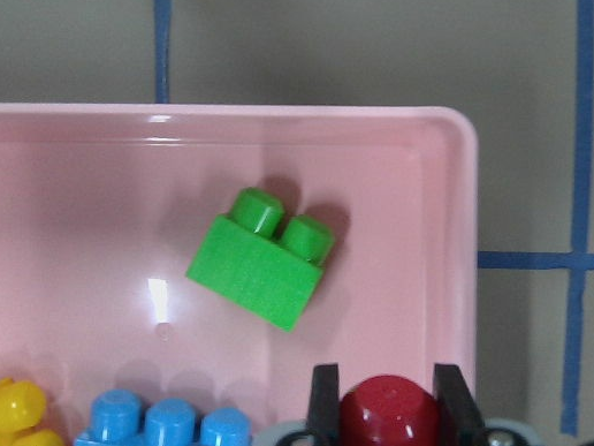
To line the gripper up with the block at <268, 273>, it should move 5.3 cm left and 0.8 cm up.
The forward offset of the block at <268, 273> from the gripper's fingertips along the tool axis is 12.3 cm.
